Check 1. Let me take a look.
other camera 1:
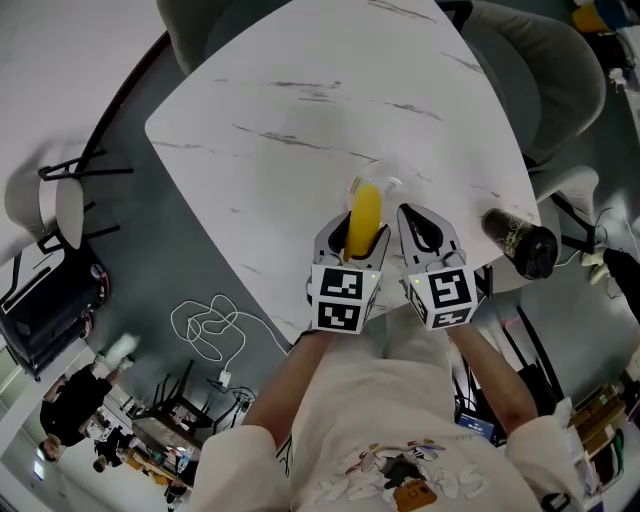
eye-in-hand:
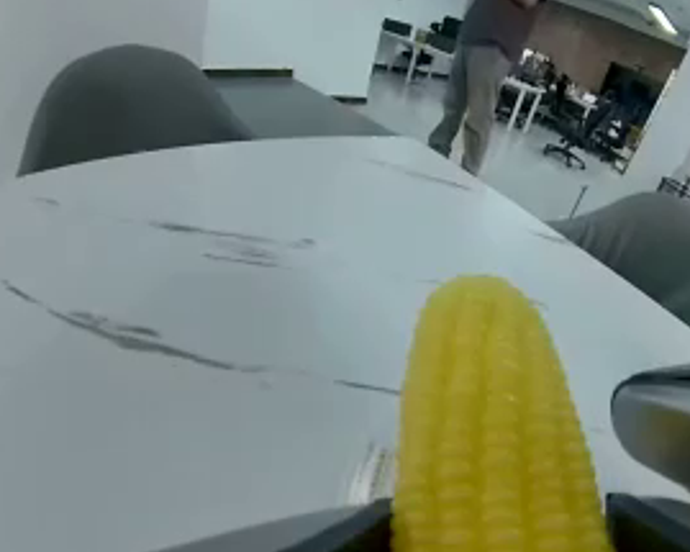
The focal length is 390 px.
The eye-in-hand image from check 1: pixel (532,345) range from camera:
0.084 m
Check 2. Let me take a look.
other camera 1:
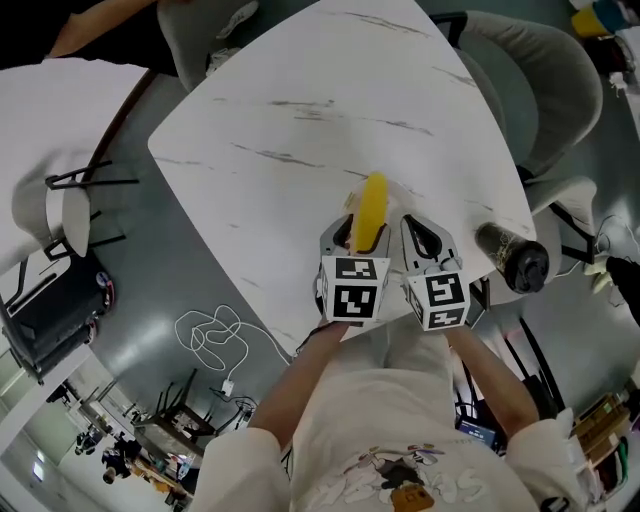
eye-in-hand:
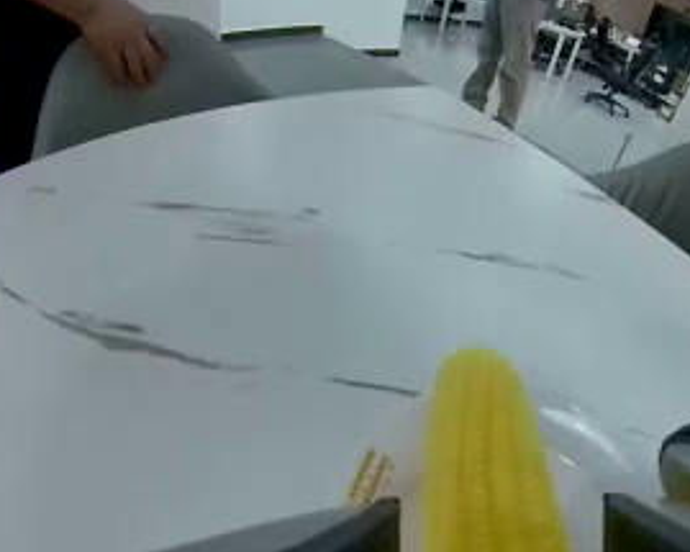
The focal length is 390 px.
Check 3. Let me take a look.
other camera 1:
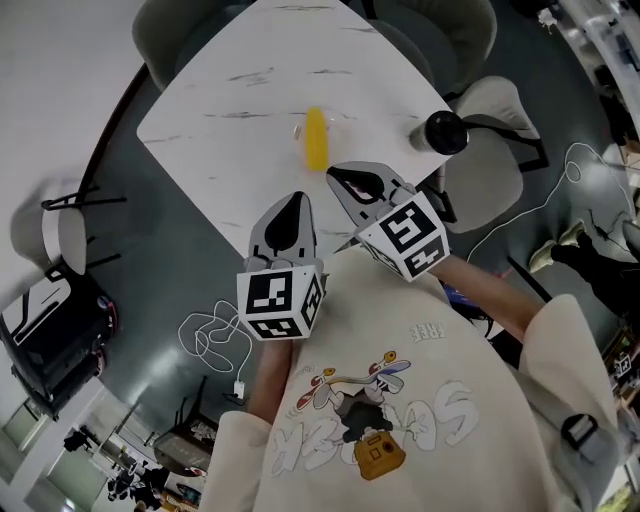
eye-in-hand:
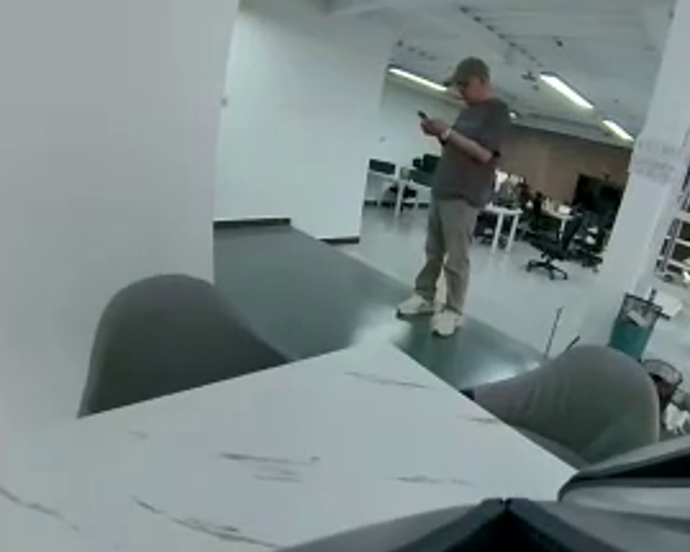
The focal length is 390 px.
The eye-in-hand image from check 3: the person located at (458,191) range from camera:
2.142 m
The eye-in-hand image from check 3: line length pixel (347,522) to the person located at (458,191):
2.010 m
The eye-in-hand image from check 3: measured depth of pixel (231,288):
2.956 m
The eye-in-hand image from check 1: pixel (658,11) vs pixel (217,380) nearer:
pixel (217,380)
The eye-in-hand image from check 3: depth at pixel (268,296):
2.877 m
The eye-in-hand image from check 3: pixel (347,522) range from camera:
0.395 m
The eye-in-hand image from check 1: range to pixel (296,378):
0.215 m
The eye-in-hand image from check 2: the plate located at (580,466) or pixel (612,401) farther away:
pixel (612,401)
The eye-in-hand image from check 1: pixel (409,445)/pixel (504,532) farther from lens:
pixel (409,445)
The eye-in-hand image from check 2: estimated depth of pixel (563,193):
0.327 m
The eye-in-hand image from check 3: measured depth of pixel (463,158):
2.094 m
